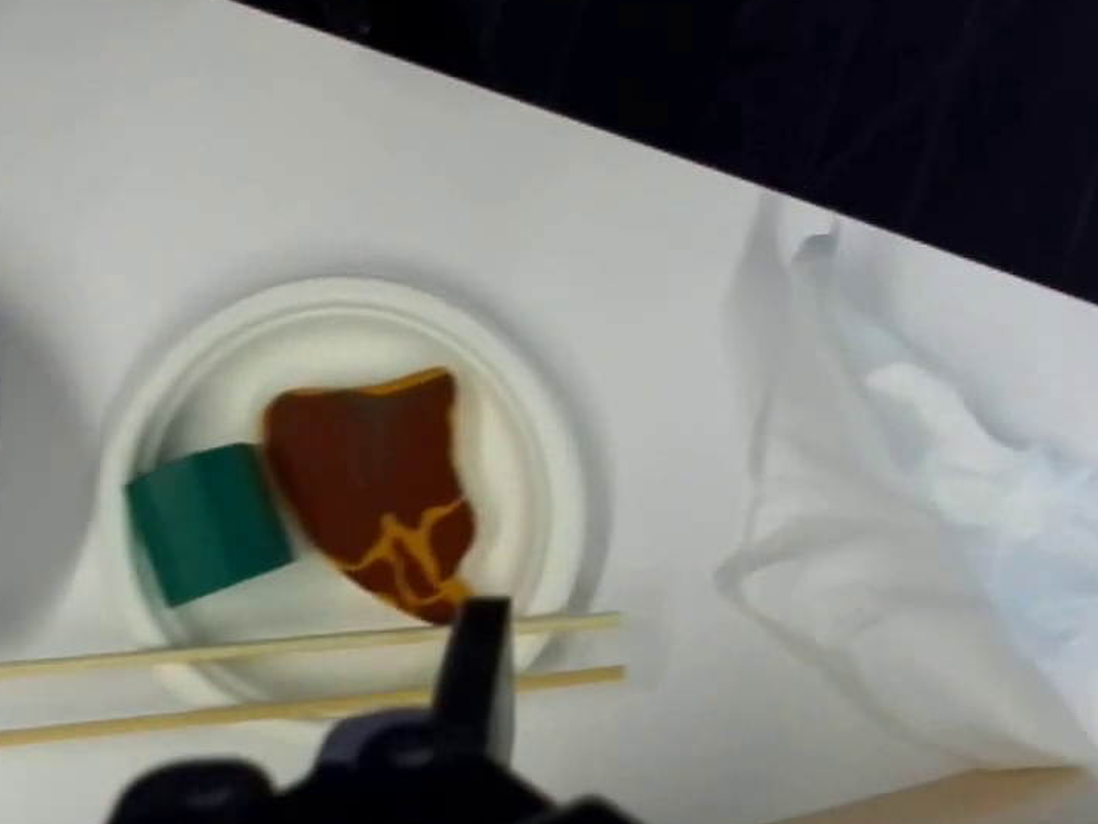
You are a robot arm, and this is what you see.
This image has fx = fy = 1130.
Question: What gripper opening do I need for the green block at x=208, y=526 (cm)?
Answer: 4.3 centimeters

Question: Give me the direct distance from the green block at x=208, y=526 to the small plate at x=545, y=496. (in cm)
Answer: 10.2 centimeters

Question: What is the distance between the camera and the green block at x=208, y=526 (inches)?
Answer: 13.3 inches

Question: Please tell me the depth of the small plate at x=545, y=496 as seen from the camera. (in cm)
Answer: 35.7 centimeters

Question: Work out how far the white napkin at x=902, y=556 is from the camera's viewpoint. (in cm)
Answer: 36.5 centimeters

